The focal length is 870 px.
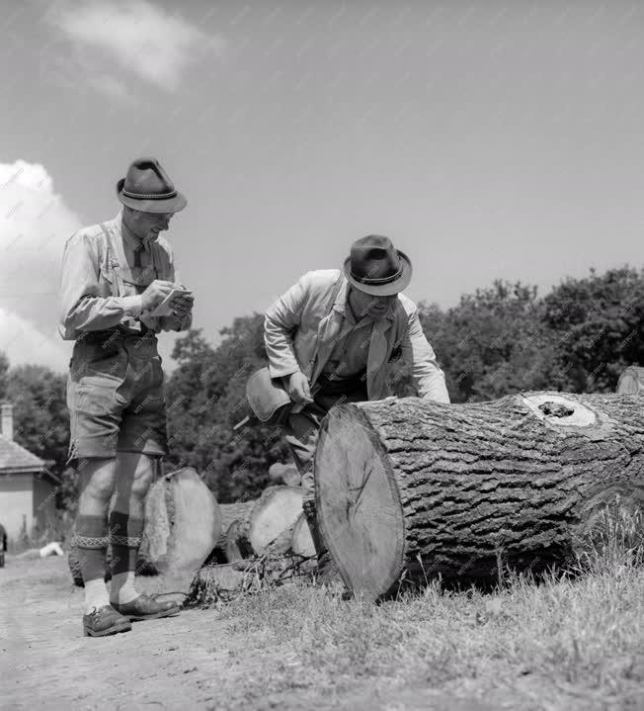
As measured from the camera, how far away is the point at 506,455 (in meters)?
4.41

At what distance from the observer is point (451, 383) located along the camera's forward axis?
4022 cm

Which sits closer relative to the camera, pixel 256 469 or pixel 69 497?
pixel 256 469

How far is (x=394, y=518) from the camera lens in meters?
4.18

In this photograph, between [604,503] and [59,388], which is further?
[59,388]

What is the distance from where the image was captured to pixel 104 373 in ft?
16.3

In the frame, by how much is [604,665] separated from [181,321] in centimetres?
319

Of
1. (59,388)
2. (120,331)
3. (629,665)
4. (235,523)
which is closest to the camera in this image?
(629,665)

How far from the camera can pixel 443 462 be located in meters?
4.23

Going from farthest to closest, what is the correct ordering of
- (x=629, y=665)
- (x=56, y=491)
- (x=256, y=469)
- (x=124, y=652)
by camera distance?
(x=56, y=491), (x=256, y=469), (x=124, y=652), (x=629, y=665)

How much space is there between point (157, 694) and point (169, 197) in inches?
114

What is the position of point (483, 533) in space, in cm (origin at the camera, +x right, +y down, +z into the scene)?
(79, 87, 426)

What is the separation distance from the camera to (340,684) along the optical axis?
2842 millimetres

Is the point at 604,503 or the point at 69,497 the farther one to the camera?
the point at 69,497

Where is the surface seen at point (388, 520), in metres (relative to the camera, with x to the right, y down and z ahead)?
(0.32, 0.80, 4.23)

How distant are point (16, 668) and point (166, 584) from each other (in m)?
3.41

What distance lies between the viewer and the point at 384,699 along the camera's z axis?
2646 millimetres

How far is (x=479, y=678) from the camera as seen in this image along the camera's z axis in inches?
106

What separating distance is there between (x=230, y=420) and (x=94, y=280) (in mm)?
33438

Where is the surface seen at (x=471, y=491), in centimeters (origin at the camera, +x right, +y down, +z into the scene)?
(73, 66, 424)

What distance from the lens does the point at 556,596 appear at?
11.9ft

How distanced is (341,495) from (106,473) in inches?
53.0

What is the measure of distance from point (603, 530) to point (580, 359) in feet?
81.1
